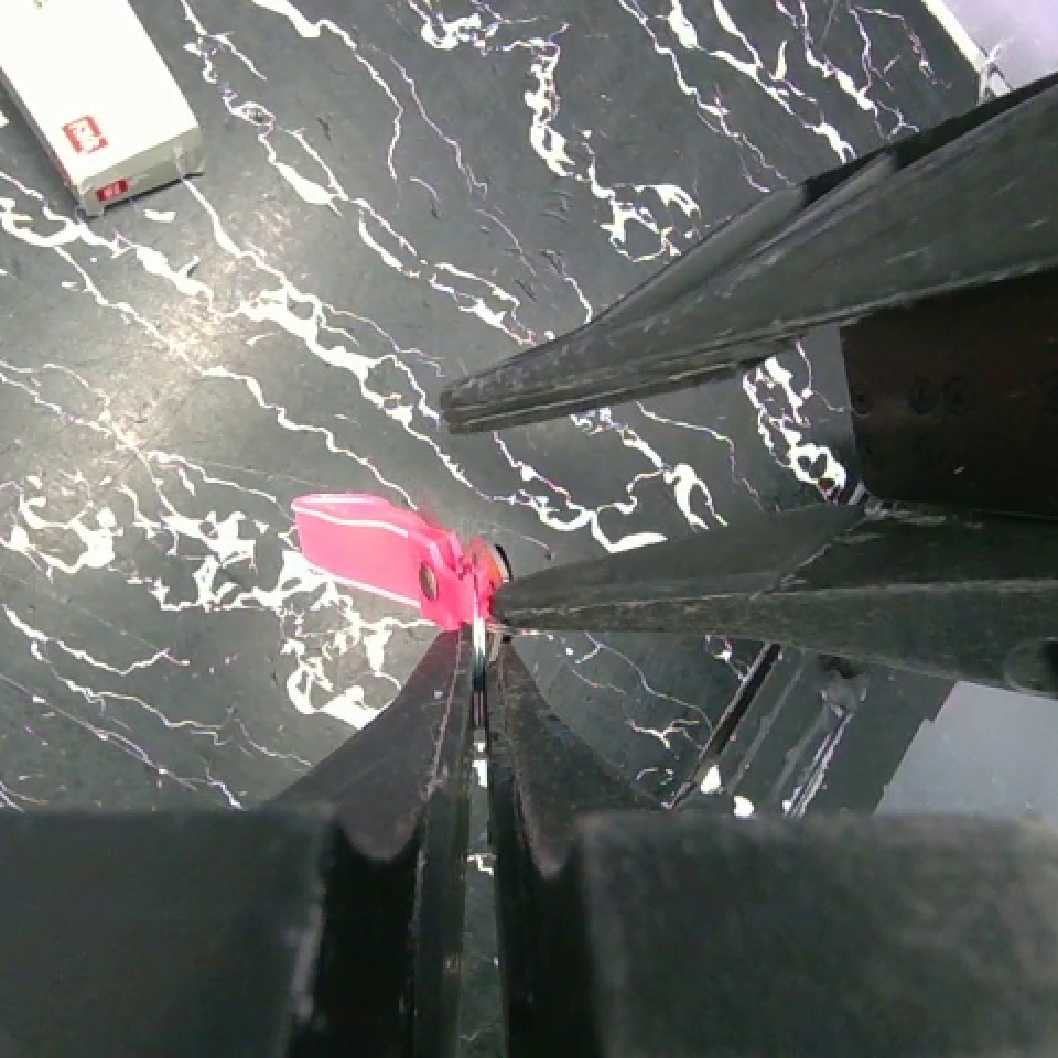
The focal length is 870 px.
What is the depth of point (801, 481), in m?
0.490
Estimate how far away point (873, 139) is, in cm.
50.1
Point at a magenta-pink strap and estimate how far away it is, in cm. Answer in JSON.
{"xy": [375, 545], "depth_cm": 17.6}
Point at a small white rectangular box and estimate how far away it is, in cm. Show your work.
Position in the image: (78, 91)
Edge pixels: (24, 118), (150, 40)
Size in the image = √((150 − 24)² + (118 − 40)²) = 148 px
True size ≈ 5.5 cm
Depth = focal length × true size ÷ size in the image = 870 × 5.5 ÷ 148 = 32.3 cm
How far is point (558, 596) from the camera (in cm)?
13.7
